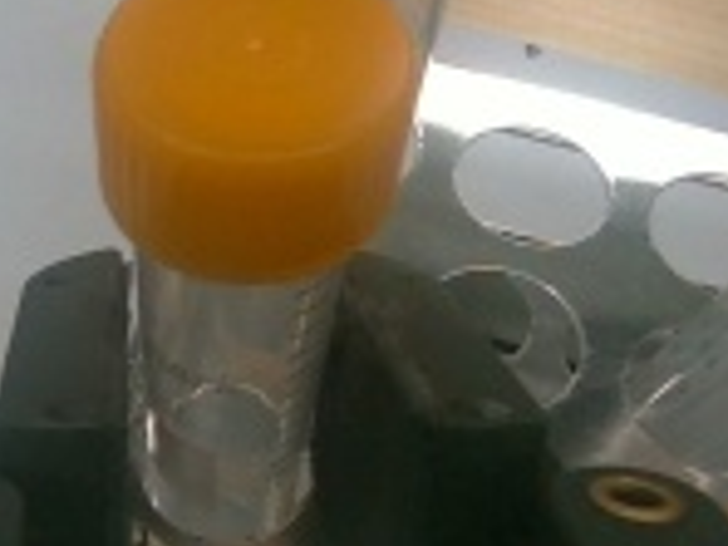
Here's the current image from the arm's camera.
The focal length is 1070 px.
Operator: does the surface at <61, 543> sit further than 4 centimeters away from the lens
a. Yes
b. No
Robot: a
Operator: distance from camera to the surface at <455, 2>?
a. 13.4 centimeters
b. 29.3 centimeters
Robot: b
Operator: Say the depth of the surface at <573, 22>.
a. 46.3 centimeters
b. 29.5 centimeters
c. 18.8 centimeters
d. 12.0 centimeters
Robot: b
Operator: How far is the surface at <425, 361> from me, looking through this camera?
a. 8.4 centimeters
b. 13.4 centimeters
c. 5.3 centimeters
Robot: a
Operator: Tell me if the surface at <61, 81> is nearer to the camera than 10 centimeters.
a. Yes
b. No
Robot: b
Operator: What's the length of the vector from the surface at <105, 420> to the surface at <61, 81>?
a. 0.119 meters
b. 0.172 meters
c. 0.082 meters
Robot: b
